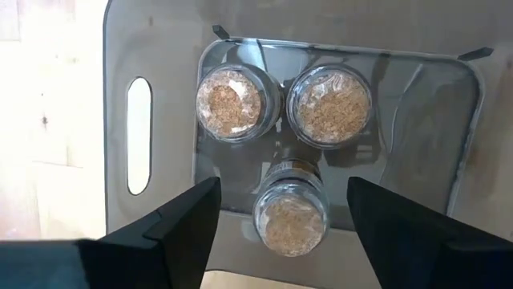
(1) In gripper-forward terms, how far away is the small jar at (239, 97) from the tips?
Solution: Roughly 1.8 centimeters.
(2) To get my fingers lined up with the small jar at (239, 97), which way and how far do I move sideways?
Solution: 1.9 centimeters to the left.
